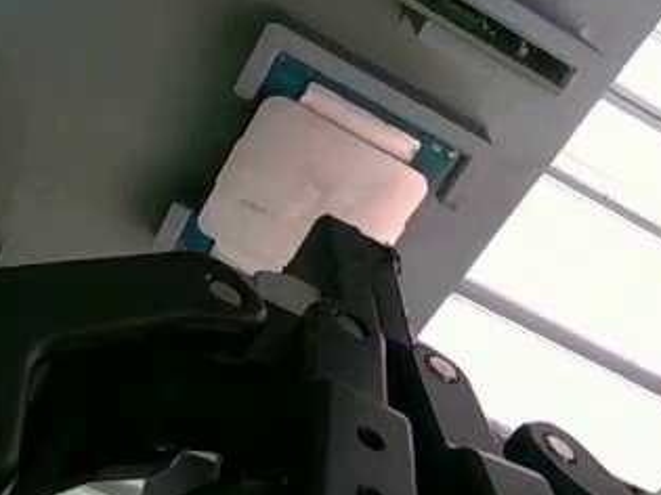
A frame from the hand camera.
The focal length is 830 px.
> What's the distance to the flat grey plastic holder plate at (78, 24) from the camera position?
~187 mm
> How far is the cpu at (307, 177) from where the picture was taken?
~189 mm
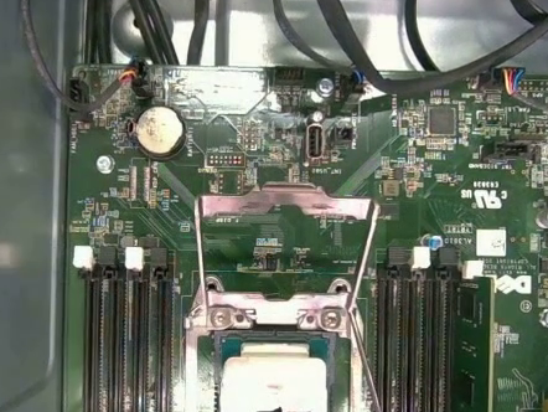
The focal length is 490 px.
> What's the distance to the round coin battery at (160, 132) from the camera position?
~210 mm
> How far is the cpu at (260, 390) from where the picture was taken?
~199 mm
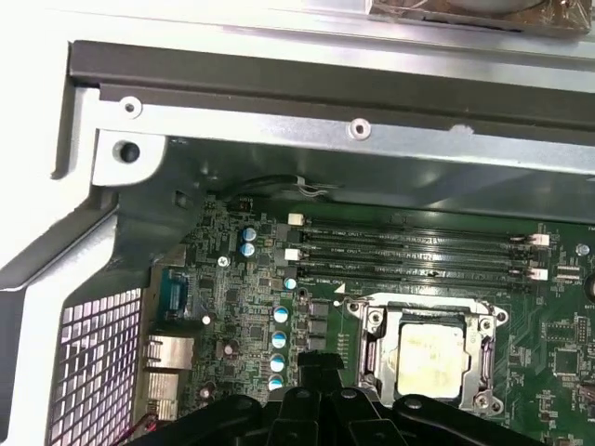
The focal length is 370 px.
> What's the distance to the cpu at (432, 357) from the camera position?
~222 mm
> How far is the spot at pixel (126, 243) from where the picture was taken?
~112 mm
